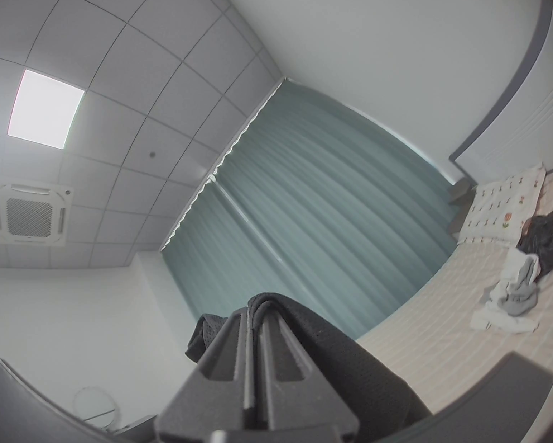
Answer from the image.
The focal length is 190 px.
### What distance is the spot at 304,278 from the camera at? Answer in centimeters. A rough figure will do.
185 centimetres

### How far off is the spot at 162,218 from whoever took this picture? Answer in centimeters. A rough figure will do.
242 centimetres

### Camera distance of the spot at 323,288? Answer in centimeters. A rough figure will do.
178 centimetres

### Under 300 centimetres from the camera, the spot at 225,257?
yes

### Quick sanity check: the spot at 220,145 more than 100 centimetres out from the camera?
yes

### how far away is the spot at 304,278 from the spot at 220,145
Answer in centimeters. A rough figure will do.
193 centimetres

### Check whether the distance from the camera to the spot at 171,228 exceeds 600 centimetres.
no

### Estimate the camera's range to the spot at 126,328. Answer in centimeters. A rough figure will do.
180 centimetres

